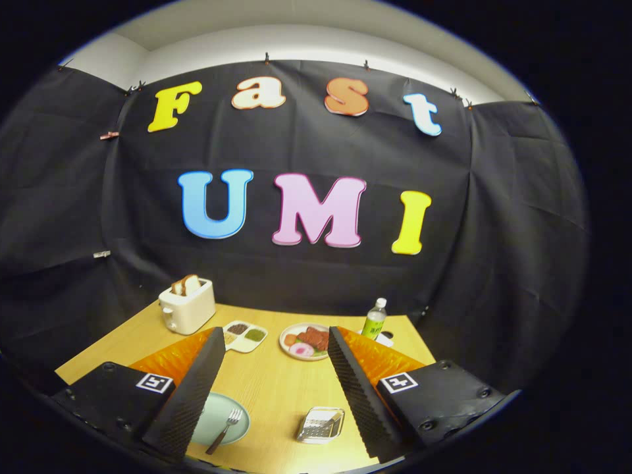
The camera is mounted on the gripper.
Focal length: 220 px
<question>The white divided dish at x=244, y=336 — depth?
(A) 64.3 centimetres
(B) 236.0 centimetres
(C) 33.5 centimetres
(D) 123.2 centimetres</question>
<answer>A</answer>
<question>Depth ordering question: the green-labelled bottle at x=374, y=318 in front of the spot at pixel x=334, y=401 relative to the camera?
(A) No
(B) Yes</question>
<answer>A</answer>
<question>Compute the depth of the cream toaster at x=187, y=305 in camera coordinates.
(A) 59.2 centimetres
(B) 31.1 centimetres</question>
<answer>A</answer>
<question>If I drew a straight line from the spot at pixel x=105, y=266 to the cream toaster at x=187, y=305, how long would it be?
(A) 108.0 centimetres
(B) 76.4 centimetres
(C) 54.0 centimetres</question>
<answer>B</answer>
